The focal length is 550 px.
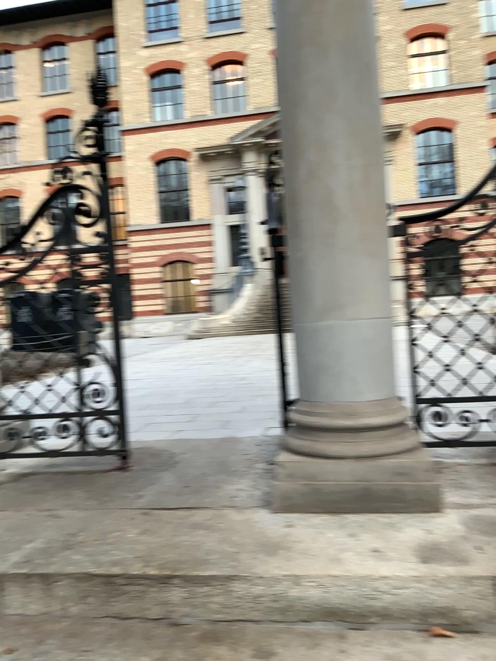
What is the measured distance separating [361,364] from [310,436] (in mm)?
319

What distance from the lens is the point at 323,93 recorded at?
1.97 m

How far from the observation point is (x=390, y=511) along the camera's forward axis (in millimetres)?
1834

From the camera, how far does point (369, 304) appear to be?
6.48 feet

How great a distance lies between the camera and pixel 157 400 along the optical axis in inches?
180

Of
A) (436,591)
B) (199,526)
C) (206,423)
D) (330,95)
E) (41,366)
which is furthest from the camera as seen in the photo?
(206,423)

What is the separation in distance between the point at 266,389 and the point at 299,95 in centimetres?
305

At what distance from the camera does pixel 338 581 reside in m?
1.45

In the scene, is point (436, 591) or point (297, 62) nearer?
point (436, 591)

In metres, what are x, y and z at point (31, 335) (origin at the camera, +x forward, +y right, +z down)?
(2.81, -1.10, 0.06)

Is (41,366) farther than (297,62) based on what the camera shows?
Yes

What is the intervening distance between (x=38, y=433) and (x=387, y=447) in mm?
1776

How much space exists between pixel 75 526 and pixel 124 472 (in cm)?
67

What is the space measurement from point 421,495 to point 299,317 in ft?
2.42

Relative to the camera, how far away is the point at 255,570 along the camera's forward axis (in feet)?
4.94

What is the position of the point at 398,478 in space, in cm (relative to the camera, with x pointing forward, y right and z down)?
(187, 51, 53)

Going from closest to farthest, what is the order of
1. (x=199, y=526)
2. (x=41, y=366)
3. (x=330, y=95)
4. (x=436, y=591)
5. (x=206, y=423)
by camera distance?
(x=436, y=591)
(x=199, y=526)
(x=330, y=95)
(x=41, y=366)
(x=206, y=423)

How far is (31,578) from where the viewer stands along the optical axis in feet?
5.26

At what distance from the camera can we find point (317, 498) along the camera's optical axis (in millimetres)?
1887

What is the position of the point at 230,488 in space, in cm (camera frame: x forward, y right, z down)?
(223, -7, 67)

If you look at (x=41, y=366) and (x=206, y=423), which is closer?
(x=41, y=366)

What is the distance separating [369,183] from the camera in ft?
6.53

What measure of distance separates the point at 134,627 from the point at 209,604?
0.21m
